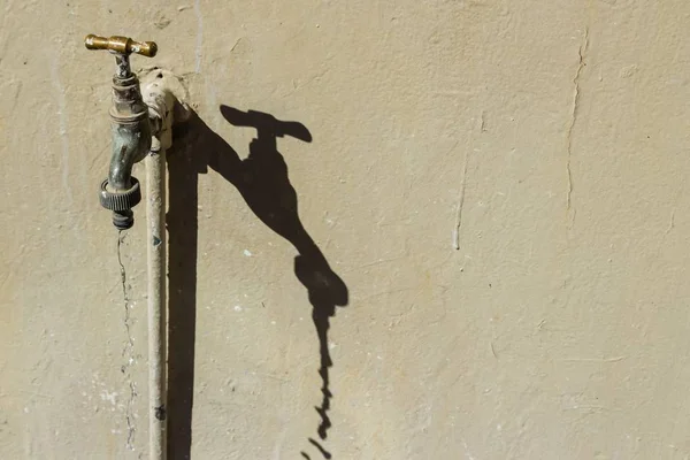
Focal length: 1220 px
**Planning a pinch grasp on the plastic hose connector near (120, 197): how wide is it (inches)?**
1.3 inches

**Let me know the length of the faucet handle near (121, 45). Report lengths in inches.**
2.3 inches

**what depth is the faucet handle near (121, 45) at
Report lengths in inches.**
38.8 inches

